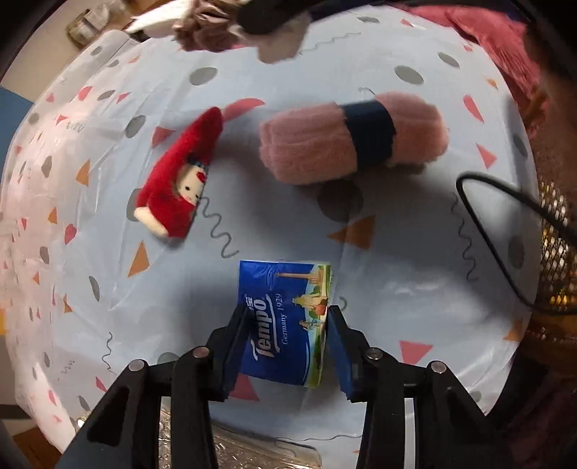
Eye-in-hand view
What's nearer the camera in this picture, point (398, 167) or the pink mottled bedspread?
pink mottled bedspread not found

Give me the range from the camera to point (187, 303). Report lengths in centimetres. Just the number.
15.3

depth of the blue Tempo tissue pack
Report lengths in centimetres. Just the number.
10.3

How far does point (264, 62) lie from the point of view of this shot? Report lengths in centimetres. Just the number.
16.3

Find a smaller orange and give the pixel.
smaller orange not visible

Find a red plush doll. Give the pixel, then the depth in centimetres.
(177, 177), 12.8 centimeters

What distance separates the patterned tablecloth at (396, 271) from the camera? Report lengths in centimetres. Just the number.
13.7

